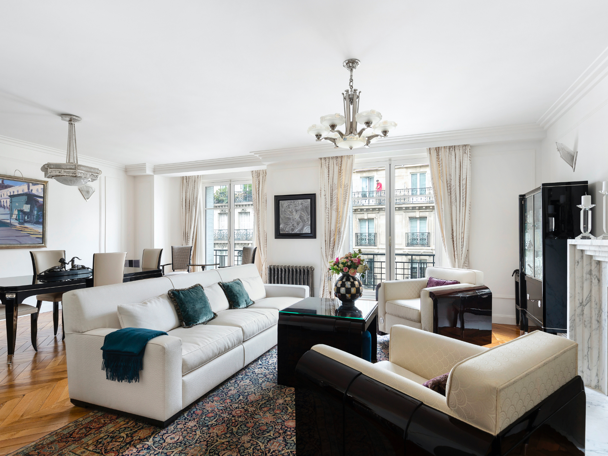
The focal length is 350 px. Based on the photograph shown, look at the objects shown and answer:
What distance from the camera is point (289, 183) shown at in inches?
237

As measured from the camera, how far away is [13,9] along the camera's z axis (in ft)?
7.16

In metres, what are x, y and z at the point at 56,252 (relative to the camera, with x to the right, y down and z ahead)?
(-3.30, 0.32, 4.63)

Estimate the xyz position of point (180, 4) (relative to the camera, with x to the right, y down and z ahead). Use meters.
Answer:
(-0.77, -1.39, 2.16)

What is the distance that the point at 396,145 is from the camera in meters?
5.19

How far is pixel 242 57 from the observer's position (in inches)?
111

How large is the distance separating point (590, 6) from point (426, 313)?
2621mm

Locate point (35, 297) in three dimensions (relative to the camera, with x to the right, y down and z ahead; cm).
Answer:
(-426, 110, 549)

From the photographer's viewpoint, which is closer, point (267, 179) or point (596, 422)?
point (596, 422)

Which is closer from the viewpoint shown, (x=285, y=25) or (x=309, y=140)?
(x=285, y=25)

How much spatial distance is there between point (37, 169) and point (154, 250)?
2.30m

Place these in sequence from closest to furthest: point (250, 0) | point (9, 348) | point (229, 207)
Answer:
1. point (250, 0)
2. point (9, 348)
3. point (229, 207)

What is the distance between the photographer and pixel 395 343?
2072mm

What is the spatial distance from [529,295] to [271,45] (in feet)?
12.8

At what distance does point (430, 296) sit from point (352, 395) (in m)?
2.40

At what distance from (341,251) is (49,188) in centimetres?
488

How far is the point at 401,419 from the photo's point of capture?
108 centimetres

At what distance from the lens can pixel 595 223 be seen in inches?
127

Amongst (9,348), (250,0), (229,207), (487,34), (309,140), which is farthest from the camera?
(229,207)

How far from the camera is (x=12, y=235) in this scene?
5119 millimetres

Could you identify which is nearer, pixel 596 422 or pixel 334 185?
pixel 596 422

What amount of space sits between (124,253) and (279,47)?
284 cm

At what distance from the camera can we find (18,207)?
5.20 metres
